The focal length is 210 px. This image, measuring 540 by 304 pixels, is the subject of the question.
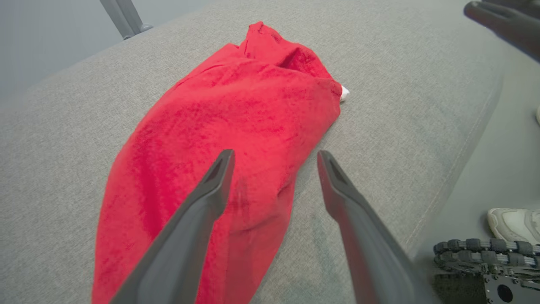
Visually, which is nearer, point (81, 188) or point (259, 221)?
point (259, 221)

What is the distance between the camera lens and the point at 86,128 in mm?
215

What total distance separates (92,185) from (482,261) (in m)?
0.561

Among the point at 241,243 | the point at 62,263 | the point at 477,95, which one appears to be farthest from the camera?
the point at 477,95

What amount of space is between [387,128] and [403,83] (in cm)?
7.9

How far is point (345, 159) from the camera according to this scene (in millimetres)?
201

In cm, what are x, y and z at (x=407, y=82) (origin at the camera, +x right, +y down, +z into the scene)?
(17.6, -8.0, 25.9)

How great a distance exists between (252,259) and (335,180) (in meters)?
0.084

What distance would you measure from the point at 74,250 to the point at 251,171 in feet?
0.518

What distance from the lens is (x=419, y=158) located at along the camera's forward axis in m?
0.215

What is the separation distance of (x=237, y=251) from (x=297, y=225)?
0.062 m

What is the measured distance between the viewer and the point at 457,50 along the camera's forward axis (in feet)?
1.011

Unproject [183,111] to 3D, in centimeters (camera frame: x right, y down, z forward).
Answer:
(-5.8, -2.3, 14.0)

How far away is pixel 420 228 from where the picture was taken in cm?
18.8

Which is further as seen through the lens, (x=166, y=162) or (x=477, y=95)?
(x=477, y=95)

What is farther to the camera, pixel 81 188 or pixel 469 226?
pixel 469 226

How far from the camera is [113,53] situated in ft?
1.011

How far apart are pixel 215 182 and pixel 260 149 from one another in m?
0.057

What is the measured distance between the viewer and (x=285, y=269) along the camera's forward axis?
156 mm

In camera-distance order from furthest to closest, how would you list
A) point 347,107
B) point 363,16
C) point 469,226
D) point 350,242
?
point 469,226 > point 363,16 > point 347,107 > point 350,242

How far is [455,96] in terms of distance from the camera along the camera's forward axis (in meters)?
0.261

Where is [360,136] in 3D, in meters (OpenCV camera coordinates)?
(0.095, -0.009, 0.215)

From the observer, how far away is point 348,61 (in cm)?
27.1
